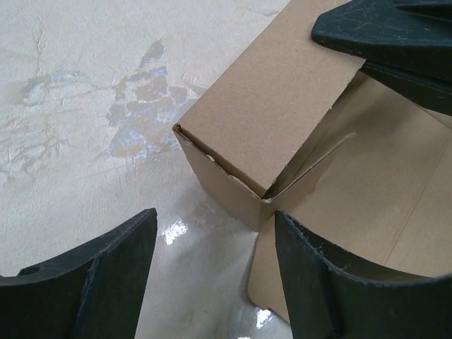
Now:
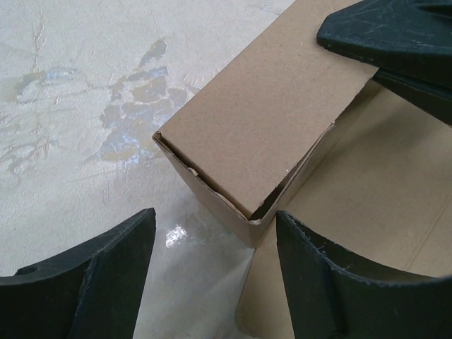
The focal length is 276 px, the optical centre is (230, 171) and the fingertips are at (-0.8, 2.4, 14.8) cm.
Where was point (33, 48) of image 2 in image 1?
[35, 52]
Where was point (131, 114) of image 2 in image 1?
[136, 112]
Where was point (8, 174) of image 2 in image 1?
[22, 174]
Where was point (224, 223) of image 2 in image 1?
[230, 210]
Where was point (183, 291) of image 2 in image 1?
[198, 272]
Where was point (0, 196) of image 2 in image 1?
[17, 194]
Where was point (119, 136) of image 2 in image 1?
[126, 133]
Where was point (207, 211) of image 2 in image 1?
[213, 200]
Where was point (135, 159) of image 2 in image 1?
[143, 154]
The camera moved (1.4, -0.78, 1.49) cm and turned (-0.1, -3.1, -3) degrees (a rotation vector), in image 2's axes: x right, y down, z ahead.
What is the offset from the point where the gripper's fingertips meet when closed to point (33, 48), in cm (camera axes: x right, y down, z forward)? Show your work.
Same point in image 1: (35, 52)
Lens distortion: small
Corrected for the turn = (35, 52) rotated by (0.1, 3.1, 3) degrees = (63, 46)
Parallax in x = 63 - 33 = 30 px
Pixels from centre = 63 - 230 = -167 px
Depth = (focal length * move right - pixels from centre * move ahead) / parallax = (276 * 1.4 - (-167) * 1.49) / 30 = (386.4 - (-248.83)) / 30 = 635.23 / 30 = 21.2 cm
Right of the camera ~ -15.4 cm
Down from the camera ~ -9.6 cm
Offset = (right, down, depth) - fingertips = (-15.4, -9.6, 21.2) - (-0.8, 2.4, 14.8) = (-14.6, -12.0, 6.4) cm
Between the fingers? no
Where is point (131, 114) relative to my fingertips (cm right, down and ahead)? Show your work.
Same point in image 1: (136, 112)
Lens distortion: small
Corrected for the turn = (136, 112) rotated by (0.1, 3.1, 3) degrees = (155, 108)
Parallax in x = 155 - 131 = 24 px
Pixels from centre = 155 - 230 = -75 px
Depth = (focal length * move right - pixels from centre * move ahead) / parallax = (276 * 1.4 - (-75) * 1.49) / 24 = (386.4 - (-111.75)) / 24 = 498.15 / 24 = 20.8 cm
Right of the camera = (x - centre x) * depth / focal length = (131 - 230) * 20.8 / 276 = -7.5 cm
Down from the camera = (y - centre y) * depth / focal length = (114 - 171) * 20.8 / 276 = -4.3 cm
Offset = (right, down, depth) - fingertips = (-7.5, -4.3, 20.8) - (-0.8, 2.4, 14.8) = (-6.7, -6.7, 6.0) cm
Between the fingers? no
